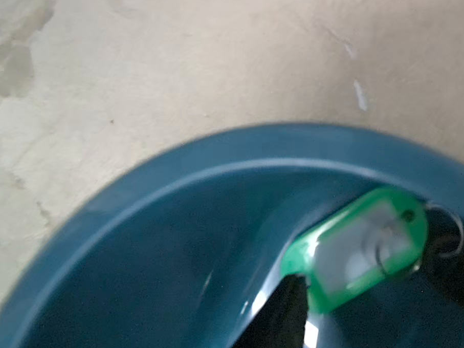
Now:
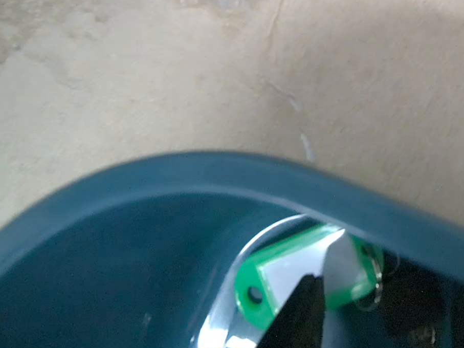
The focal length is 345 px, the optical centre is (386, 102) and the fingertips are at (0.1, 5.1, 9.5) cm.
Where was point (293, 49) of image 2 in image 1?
out of view
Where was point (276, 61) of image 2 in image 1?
[333, 5]
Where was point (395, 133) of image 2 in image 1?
[452, 88]
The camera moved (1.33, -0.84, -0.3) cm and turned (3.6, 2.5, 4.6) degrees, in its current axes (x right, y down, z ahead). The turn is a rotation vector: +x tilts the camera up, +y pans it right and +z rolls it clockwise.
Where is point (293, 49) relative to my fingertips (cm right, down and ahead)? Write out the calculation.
Same point in image 1: out of view, so can't triangulate
Depth by eye ≈ 12.1 cm
Right of the camera ≈ -3.3 cm
Down from the camera ≈ -1.7 cm
Offset = (right, down, depth) − fingertips = (-3.3, -1.7, 12.1) − (0.1, 5.1, 9.5) = (-3.4, -6.8, 2.6) cm
If I closed now, would that point be between the fingertips? no
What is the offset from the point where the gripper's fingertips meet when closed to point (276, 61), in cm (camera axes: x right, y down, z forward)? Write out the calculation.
Same point in image 1: (333, 5)
Lens distortion: small
With the camera's turn undone = (333, 5) rotated by (-3.6, -2.5, -4.6) degrees = (312, 32)
Shift in x = 312 − 276 = 36 px
Pixels from centre = 312 − 386 = -74 px
Depth = (focal length × move right − pixels from centre × move ahead) ÷ shift = (345 × 1.33 − (-74) × (-0.3)) ÷ 36 = (458.85 − 22.2) ÷ 36 = 436.65 ÷ 36 = 12.1 cm
Right of the camera = (x − centre x) × depth ÷ focal length = (276 − 386) × 12.1 ÷ 345 = -3.9 cm
Down from the camera = (y − centre y) × depth ÷ focal length = (61 − 102) × 12.1 ÷ 345 = -1.4 cm
Offset = (right, down, depth) − fingertips = (-3.9, -1.4, 12.1) − (0.1, 5.1, 9.5) = (-4.0, -6.5, 2.6) cm
If I closed now, would that point be between the fingertips? no
